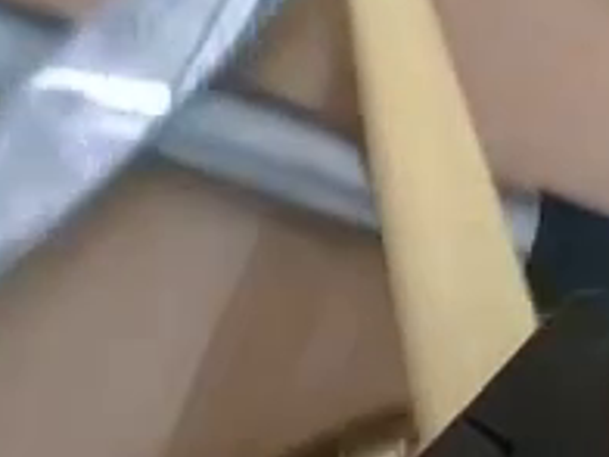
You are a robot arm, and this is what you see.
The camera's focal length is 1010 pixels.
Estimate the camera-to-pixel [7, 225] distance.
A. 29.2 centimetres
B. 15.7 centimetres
B
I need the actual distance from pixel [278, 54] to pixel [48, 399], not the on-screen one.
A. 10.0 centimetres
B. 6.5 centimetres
B
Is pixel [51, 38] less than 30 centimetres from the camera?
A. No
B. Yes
B
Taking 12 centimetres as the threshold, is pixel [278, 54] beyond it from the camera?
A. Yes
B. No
A
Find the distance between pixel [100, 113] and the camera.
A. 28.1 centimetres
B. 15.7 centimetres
B
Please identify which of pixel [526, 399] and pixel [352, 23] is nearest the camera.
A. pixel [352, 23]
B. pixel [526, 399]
B
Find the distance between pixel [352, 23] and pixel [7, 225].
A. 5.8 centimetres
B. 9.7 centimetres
A
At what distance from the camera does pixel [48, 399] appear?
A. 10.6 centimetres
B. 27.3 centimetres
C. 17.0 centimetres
C
